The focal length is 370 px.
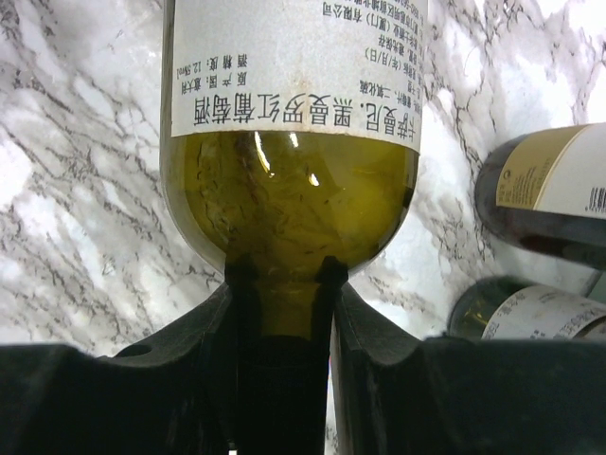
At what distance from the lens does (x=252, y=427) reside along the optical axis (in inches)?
4.44

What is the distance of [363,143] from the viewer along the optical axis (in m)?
0.085

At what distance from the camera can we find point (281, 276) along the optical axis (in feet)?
0.323

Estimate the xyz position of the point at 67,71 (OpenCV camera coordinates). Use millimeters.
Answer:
(-117, -77, 179)

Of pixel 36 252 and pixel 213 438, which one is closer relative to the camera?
pixel 213 438

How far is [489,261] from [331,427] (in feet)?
0.503

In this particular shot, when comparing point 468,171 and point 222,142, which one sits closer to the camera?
point 222,142

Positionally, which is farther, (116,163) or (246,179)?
(116,163)

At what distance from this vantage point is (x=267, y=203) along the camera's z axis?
0.283 feet

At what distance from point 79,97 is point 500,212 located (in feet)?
0.779

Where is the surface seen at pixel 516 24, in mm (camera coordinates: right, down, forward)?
(132, -129, 230)

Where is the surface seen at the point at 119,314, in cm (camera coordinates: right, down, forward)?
(-10.2, 4.6, 20.2)

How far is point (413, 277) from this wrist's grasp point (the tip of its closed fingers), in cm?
11.8

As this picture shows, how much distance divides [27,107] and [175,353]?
17.3cm

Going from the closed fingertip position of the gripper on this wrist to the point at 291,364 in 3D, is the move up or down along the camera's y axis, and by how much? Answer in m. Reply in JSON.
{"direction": "down", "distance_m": 0.020}

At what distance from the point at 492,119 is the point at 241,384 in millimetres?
220

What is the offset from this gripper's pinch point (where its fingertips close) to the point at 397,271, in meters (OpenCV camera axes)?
(0.064, 0.007, 0.088)

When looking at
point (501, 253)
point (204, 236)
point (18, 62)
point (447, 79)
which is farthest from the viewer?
point (501, 253)

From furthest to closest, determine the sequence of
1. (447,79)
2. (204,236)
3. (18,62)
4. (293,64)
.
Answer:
(447,79) > (18,62) > (204,236) > (293,64)

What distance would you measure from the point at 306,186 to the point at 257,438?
80 mm

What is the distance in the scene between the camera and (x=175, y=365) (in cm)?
6.5

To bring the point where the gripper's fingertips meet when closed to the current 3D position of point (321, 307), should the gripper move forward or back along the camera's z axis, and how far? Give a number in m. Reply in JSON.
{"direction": "back", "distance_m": 0.041}

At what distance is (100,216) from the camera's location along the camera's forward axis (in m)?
0.193

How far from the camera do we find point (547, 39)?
0.776 ft

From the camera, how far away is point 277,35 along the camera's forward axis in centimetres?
7.5

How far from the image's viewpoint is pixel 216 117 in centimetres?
8.0

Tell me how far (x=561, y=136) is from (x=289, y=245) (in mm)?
178
